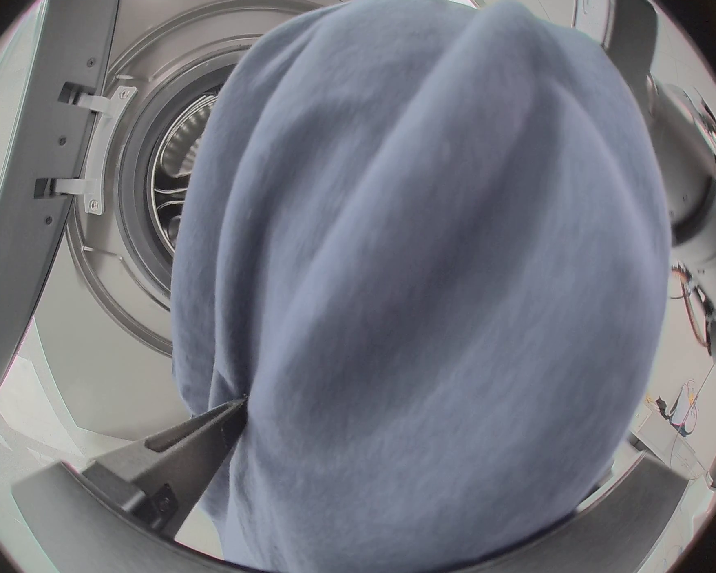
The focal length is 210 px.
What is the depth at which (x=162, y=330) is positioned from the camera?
18.8cm

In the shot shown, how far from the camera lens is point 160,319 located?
18.3cm

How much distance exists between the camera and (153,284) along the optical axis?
0.166 metres

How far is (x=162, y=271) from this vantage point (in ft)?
0.564

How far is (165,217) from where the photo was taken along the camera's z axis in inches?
13.66

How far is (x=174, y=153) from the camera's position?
1.011 feet

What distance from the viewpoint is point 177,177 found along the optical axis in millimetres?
330

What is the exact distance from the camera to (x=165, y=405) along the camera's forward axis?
0.213m

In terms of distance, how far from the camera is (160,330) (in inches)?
7.34
